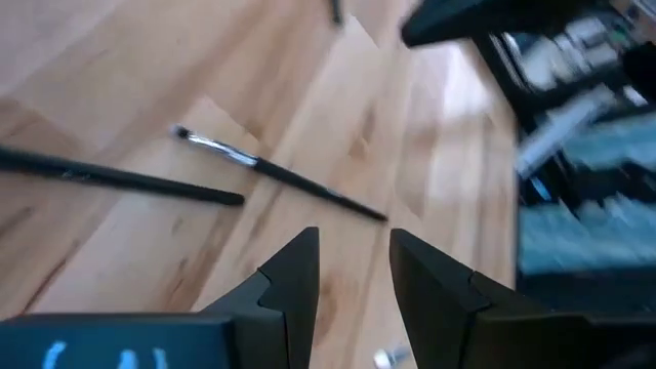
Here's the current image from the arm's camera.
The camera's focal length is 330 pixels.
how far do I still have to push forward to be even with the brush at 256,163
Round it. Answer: 5 centimetres
